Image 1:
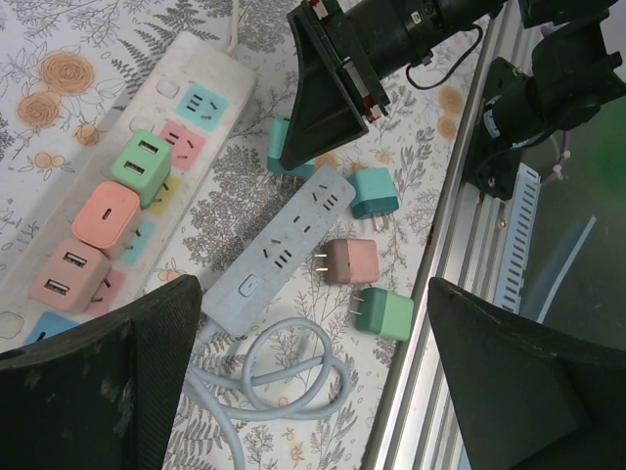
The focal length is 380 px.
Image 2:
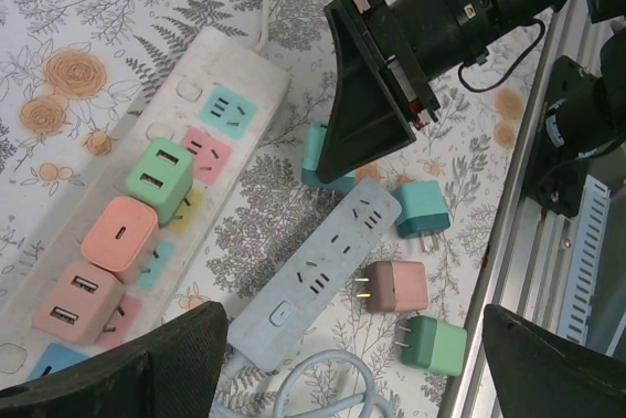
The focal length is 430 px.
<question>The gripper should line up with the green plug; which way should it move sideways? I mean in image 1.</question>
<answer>Left</answer>
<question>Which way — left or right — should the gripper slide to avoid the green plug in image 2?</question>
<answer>Right</answer>
